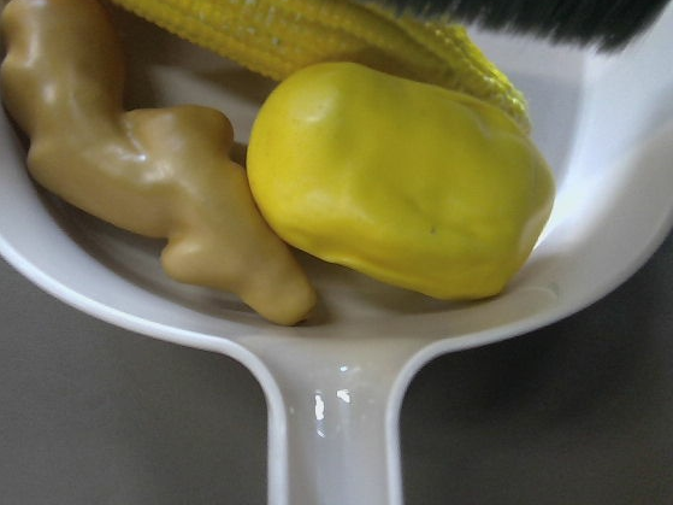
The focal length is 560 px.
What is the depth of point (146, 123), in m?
0.166
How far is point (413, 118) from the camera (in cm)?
14.9
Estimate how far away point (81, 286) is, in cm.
15.1
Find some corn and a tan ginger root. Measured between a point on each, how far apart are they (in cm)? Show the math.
Corn: pixel (278, 29), depth: about 16.1 cm
Tan ginger root: pixel (152, 171), depth: about 16.2 cm
Difference in the image plane: about 5.5 cm
Depth difference = 16.2 - 16.1 = 0.1 cm
Distance = sqrt(difference in the image plane^2 + depth difference^2) = sqrt(5.5^2 + 0.1^2) = 5.5 cm
